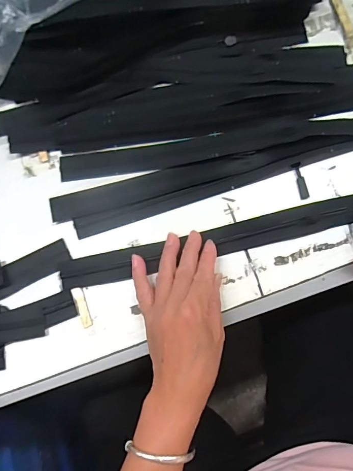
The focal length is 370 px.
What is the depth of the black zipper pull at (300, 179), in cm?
40.9
